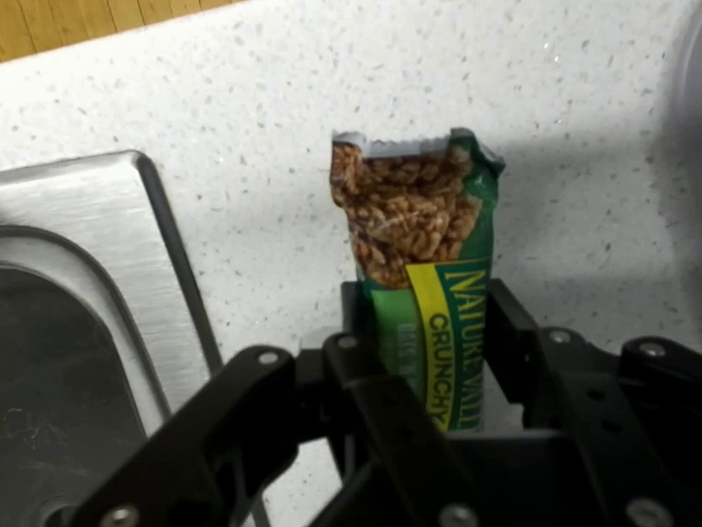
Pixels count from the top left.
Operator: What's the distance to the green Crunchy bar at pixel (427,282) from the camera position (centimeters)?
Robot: Close to 15.1 centimeters.
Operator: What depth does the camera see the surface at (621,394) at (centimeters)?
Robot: Roughly 9.9 centimeters from the viewpoint.
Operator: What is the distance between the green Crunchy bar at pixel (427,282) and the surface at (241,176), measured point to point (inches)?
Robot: Straight line: 3.9 inches.
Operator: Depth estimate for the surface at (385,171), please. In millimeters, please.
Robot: Depth: 147 millimeters.
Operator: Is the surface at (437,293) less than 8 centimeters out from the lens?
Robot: No.
